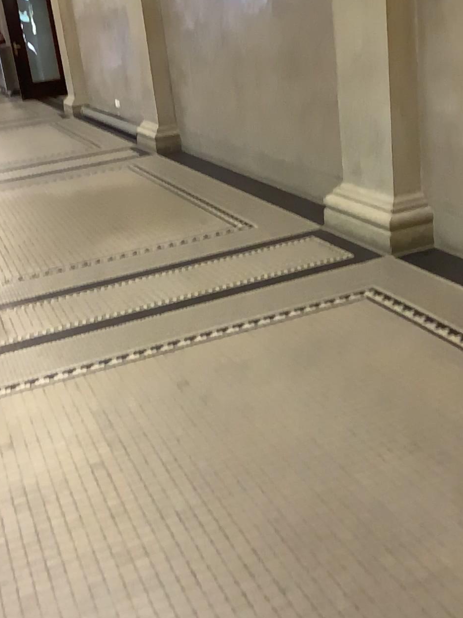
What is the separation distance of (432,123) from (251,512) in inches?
101

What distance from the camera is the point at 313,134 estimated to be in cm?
492

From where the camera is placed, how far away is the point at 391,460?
2.51m

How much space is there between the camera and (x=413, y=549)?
213 cm

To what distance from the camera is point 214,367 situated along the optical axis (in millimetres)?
3280

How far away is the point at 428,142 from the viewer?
420 cm

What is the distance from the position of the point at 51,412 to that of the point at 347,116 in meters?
2.46

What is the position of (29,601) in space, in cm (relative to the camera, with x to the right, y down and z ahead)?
(-53, 77, 209)

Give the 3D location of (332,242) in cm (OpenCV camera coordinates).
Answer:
(61, -40, 474)

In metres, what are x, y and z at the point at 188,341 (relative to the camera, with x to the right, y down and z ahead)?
(-0.20, 0.15, 3.57)

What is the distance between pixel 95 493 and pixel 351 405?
37.6 inches

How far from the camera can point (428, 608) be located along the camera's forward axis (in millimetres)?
1936

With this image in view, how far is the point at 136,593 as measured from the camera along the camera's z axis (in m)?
2.08

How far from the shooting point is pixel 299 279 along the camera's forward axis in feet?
13.7

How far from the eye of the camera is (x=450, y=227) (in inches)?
165

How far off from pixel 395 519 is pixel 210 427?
80 cm
